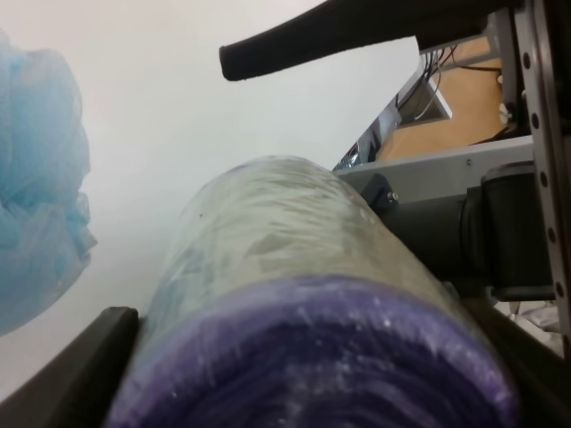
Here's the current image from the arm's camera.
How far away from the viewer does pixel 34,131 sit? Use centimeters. 22
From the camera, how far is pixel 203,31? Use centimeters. 45
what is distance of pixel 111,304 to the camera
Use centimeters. 37
